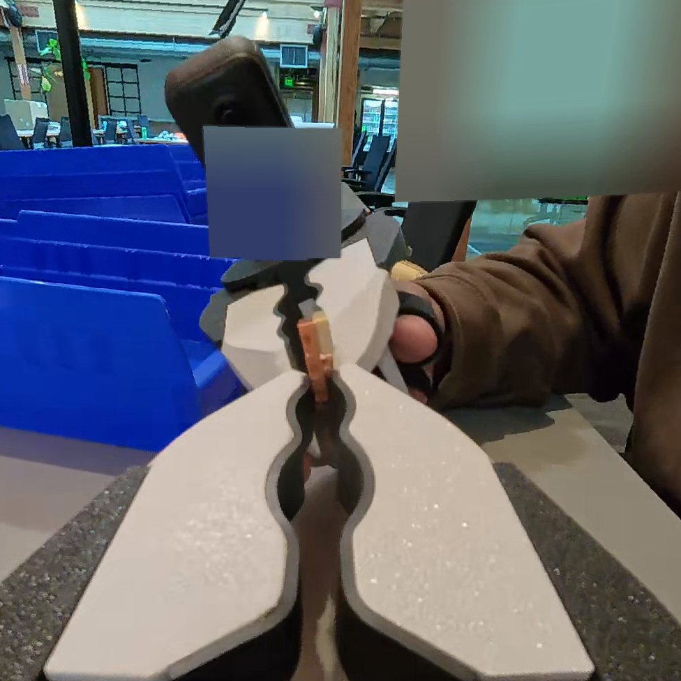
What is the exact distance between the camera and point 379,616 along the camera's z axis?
0.066m

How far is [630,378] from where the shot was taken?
467mm

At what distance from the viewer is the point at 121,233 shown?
1.653 feet

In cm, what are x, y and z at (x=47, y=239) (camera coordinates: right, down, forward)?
(-26.7, -8.6, 51.6)

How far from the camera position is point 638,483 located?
13.28 inches

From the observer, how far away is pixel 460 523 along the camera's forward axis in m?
0.081

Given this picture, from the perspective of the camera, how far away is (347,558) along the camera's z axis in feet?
0.246

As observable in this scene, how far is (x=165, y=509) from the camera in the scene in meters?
0.083

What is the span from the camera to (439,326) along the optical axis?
0.282m

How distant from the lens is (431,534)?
0.079 m
